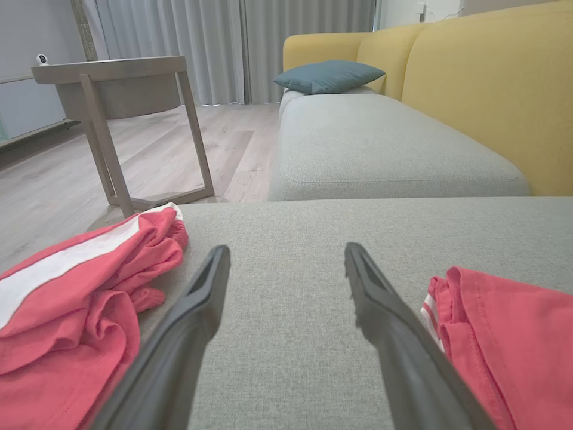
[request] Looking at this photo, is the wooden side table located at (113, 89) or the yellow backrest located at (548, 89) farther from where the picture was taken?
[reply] The wooden side table
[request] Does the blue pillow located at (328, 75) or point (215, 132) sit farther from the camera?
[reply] Point (215, 132)
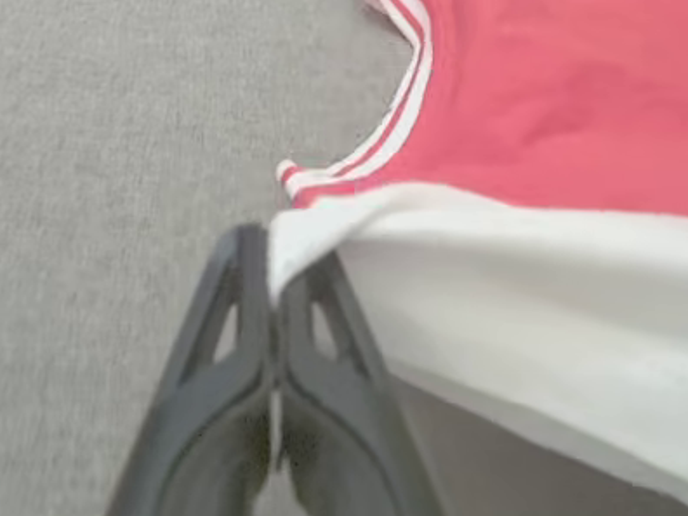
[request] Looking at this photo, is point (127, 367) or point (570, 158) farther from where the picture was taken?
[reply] Point (570, 158)
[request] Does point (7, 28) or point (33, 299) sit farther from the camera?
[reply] Point (7, 28)
